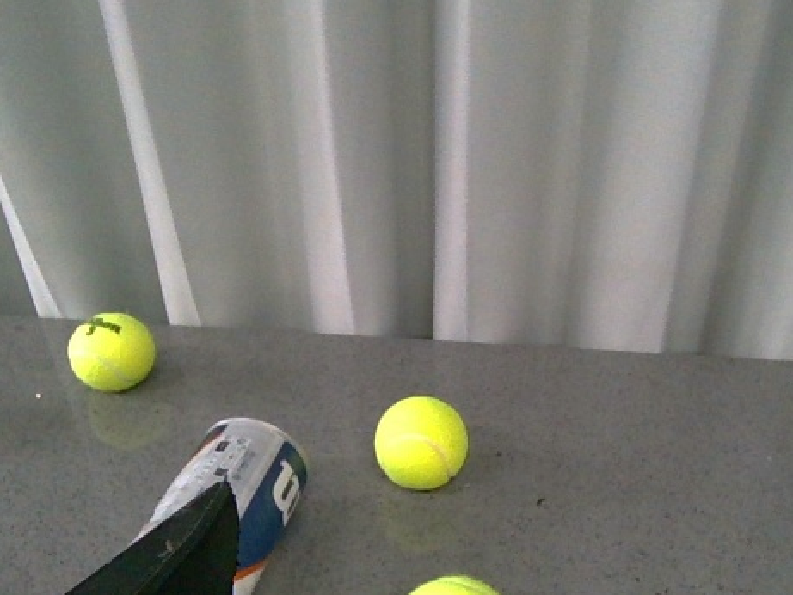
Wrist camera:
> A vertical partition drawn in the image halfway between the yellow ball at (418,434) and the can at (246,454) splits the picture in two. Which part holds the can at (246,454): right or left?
left
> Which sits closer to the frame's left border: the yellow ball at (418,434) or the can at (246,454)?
the can
